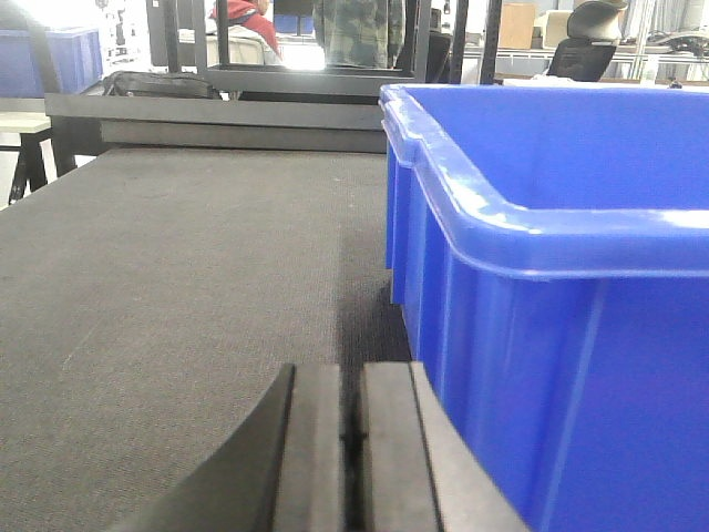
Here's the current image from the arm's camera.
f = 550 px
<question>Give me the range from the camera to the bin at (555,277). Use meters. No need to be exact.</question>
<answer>About 0.17 meters.</answer>
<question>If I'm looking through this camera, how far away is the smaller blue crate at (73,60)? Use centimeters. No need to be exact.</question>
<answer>About 136 centimeters.</answer>
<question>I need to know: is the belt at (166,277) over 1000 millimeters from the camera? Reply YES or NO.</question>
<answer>NO.</answer>
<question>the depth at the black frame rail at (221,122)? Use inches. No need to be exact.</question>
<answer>About 38 inches.</answer>
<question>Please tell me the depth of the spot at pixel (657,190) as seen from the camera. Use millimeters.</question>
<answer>About 493 millimeters.</answer>
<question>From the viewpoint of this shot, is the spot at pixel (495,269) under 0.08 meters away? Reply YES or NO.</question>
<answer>NO.</answer>
